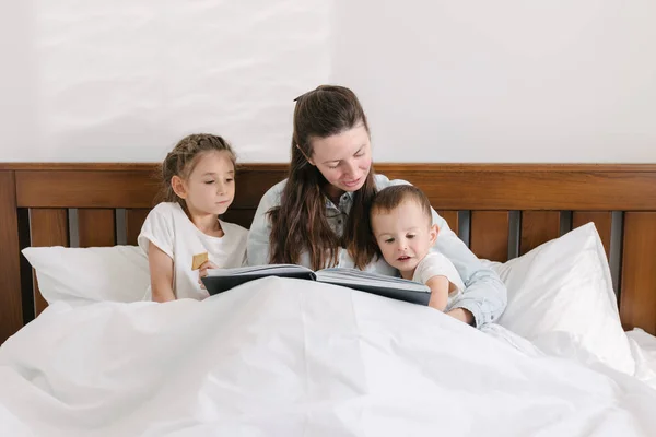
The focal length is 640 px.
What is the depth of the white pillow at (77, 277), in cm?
180.0
